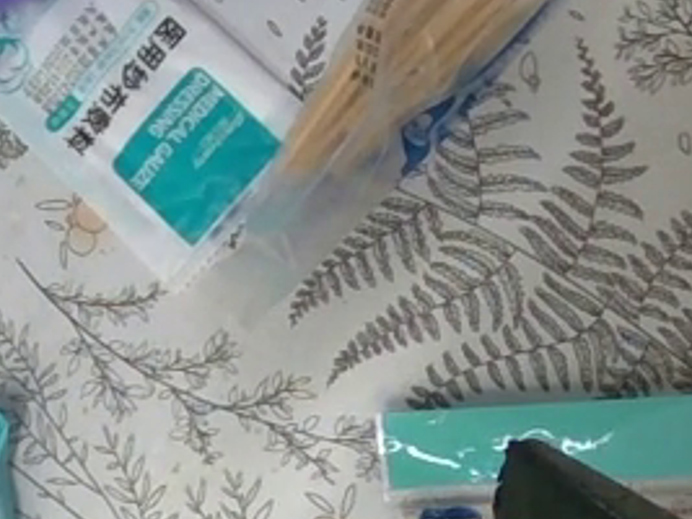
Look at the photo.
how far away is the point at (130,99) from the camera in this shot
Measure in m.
0.294 m
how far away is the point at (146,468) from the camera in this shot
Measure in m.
0.297 m
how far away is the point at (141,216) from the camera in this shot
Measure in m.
0.296 m
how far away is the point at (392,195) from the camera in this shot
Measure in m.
0.287 m
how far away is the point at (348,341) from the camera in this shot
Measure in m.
0.289 m
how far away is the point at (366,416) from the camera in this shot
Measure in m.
0.288 m
